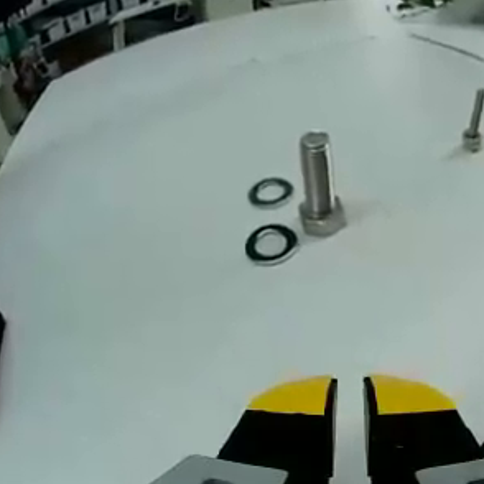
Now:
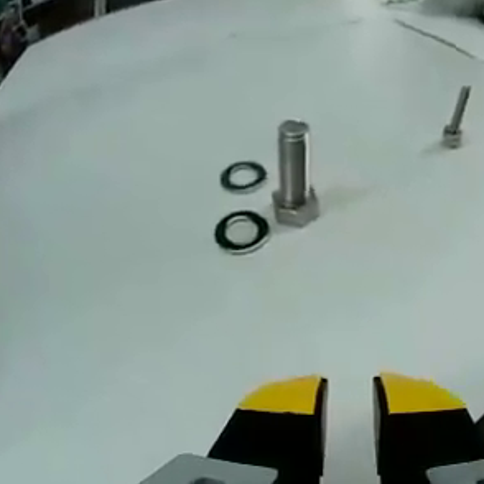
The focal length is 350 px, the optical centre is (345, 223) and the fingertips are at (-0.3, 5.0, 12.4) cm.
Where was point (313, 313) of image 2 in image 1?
[340, 319]
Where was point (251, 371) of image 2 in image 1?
[275, 374]
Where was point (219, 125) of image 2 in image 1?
[244, 146]
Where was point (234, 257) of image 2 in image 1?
[263, 269]
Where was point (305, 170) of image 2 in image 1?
[329, 180]
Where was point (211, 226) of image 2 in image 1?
[241, 241]
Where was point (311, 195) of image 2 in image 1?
[337, 204]
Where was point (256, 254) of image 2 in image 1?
[285, 265]
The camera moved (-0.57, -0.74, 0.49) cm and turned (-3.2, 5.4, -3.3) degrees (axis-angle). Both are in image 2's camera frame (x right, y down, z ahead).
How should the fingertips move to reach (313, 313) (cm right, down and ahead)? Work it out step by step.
Same point in image 1: (340, 319)
Lens distortion: small
With the camera's turn undone = (340, 319) rotated by (3.2, -5.4, 3.3) degrees = (302, 297)
Disparity in y = 297 - 313 = -16 px
Pixels from centre = 297 - 223 = 74 px
Depth = (focal length * move down - pixels from centre * move ahead) / disparity = (350 * (-0.74) - 74 * 0.49) / (-16) = (-259 - 36.26) / (-16) = -295.26 / (-16) = 18.5 cm
Right of the camera ~ -1.7 cm
Down from the camera ~ 4.9 cm
Offset = (right, down, depth) - fingertips = (-1.7, 4.9, 18.5) - (-0.3, 5.0, 12.4) = (-1.4, -0.1, 6.1) cm
Between the fingers? no
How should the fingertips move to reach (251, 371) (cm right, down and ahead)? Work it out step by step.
Same point in image 1: (275, 374)
Lens distortion: too large to triangulate
Depth by eye ~ 16.5 cm
Right of the camera ~ -4.9 cm
Down from the camera ~ 7.7 cm
Offset = (right, down, depth) - fingertips = (-4.9, 7.7, 16.5) - (-0.3, 5.0, 12.4) = (-4.6, 2.7, 4.1) cm
Between the fingers? no
